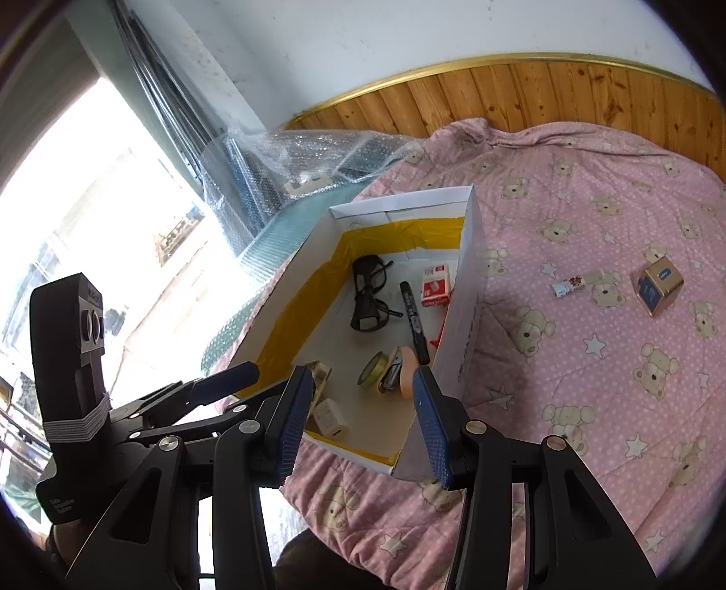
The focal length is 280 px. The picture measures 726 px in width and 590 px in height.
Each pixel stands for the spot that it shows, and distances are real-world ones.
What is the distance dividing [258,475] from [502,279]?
0.360 meters

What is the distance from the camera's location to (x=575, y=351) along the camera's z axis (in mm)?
234

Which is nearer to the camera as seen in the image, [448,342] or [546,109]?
[448,342]

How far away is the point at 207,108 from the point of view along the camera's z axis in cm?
79.0

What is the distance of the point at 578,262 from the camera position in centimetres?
29.0

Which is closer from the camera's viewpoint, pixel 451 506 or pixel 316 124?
pixel 451 506

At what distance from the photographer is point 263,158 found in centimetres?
81.8

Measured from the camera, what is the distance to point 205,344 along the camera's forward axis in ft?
1.906

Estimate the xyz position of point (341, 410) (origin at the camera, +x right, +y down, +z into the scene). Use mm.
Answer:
(-22, 135, 327)

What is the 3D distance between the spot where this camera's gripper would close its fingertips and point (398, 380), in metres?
0.198

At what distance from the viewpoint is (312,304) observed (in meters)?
0.395

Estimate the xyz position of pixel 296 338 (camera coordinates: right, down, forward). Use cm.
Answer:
(-8.5, 5.1, 37.4)

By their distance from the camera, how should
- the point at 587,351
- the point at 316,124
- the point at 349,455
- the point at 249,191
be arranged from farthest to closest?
the point at 249,191, the point at 316,124, the point at 587,351, the point at 349,455

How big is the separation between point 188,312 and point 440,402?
2.939 metres

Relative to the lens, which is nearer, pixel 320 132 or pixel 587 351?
pixel 587 351

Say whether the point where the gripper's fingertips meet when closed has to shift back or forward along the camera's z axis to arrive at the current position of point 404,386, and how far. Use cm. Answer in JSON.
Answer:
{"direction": "forward", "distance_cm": 15.7}

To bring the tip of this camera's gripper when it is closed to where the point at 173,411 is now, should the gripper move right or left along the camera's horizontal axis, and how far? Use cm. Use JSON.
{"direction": "left", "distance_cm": 12.7}

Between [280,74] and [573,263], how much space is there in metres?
0.990

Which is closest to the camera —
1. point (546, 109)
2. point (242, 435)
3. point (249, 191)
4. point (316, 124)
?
point (242, 435)

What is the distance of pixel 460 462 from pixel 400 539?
0.226 meters

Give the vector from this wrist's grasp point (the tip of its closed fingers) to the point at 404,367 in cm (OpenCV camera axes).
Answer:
(4.9, 3.8, 17.4)

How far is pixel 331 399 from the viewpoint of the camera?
343mm

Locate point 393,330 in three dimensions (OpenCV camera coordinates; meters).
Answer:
(0.045, 0.040, 0.369)

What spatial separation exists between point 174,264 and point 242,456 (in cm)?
418.5

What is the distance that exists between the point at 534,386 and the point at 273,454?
0.269 m

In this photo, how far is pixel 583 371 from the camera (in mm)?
217

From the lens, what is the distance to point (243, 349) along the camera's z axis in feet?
1.004
